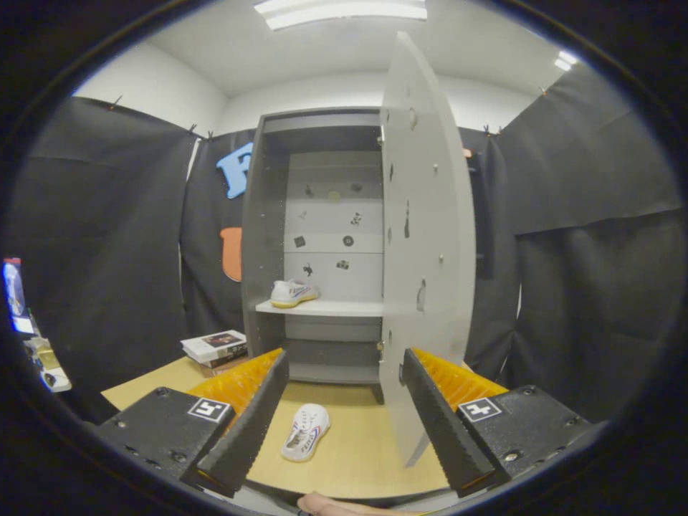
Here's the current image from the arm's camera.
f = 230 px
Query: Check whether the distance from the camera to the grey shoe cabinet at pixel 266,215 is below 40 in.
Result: yes
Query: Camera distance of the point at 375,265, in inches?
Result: 31.0 in
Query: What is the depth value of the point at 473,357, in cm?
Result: 104.2 cm
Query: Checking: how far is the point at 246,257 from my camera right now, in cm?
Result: 55.4 cm
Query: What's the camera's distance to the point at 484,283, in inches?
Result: 40.8 in
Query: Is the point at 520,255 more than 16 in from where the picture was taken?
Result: yes
